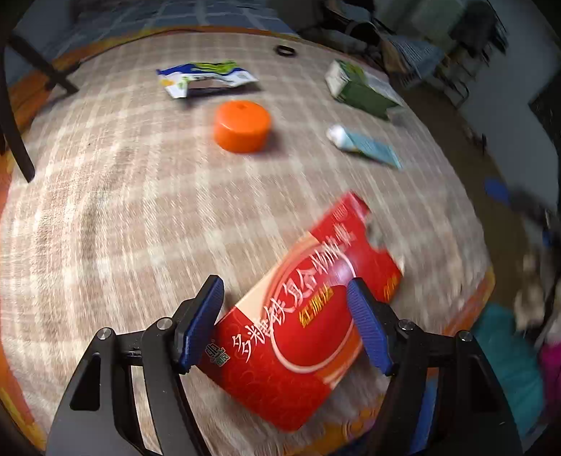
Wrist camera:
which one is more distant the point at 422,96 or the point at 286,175 The point at 422,96
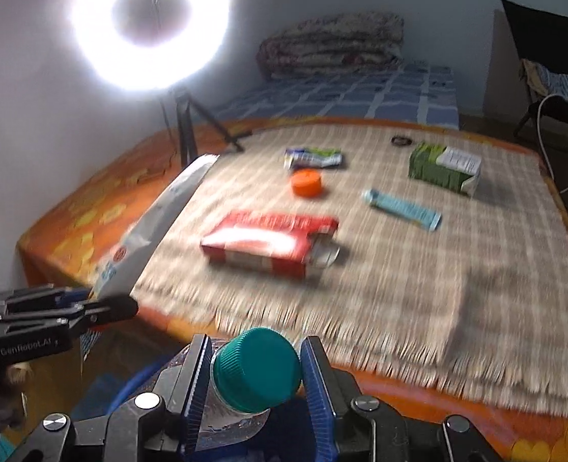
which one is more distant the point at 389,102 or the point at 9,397 The point at 389,102
